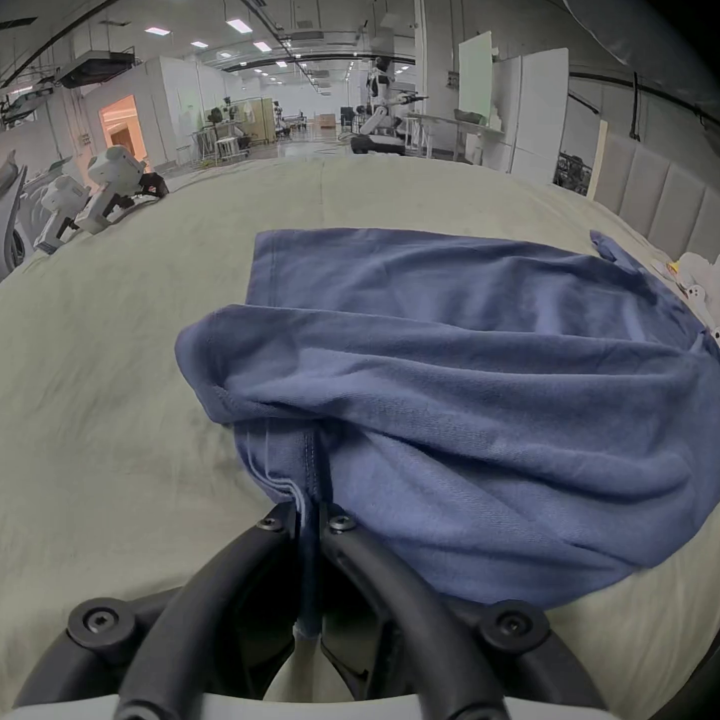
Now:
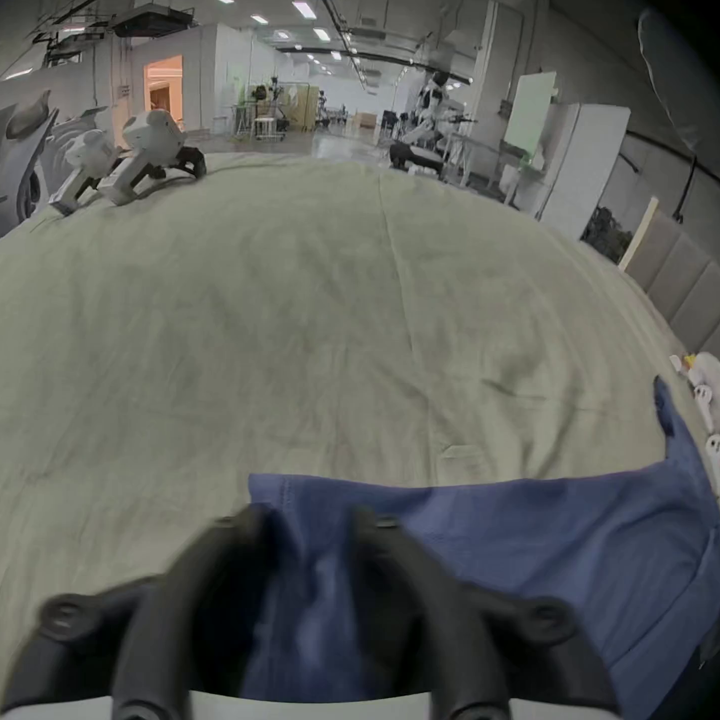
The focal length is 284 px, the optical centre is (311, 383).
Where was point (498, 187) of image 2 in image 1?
[464, 157]
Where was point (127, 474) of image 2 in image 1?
[96, 384]
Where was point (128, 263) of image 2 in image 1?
[106, 266]
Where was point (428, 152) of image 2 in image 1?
[388, 138]
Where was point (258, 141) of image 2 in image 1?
[224, 162]
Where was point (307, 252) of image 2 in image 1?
[247, 222]
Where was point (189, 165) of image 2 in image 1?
[152, 189]
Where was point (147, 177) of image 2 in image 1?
[117, 207]
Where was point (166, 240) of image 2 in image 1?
[136, 244]
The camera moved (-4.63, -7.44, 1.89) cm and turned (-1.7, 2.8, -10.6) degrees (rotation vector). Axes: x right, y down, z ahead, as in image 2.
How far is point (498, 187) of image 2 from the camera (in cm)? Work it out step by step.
Same point in image 1: (464, 157)
Lens distortion: too large to triangulate
Estimated depth: about 313.2 cm
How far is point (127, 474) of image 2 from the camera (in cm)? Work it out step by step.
Same point in image 1: (96, 384)
Lens distortion: too large to triangulate
Estimated depth: about 11.9 cm
